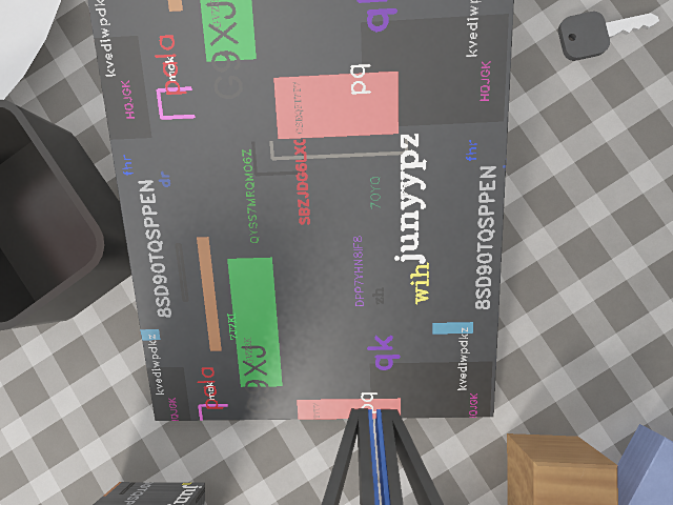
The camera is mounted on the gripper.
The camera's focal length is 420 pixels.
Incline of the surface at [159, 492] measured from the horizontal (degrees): 90°
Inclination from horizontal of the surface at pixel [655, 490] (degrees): 0°
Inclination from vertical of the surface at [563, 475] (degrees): 90°
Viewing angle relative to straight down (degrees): 4°
